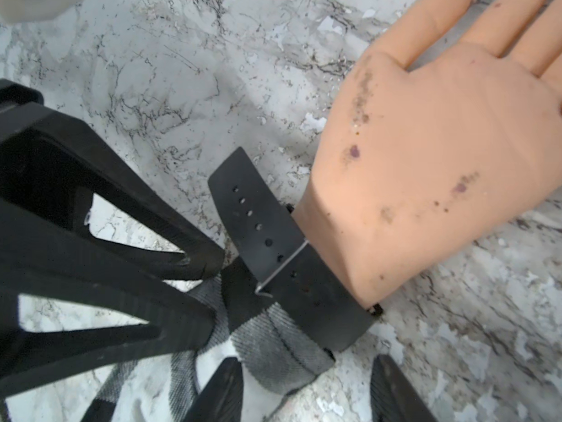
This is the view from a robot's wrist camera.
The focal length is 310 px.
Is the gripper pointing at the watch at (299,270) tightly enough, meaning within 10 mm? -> no
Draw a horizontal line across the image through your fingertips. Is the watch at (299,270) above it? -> yes
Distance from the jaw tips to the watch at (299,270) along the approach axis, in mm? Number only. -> 19
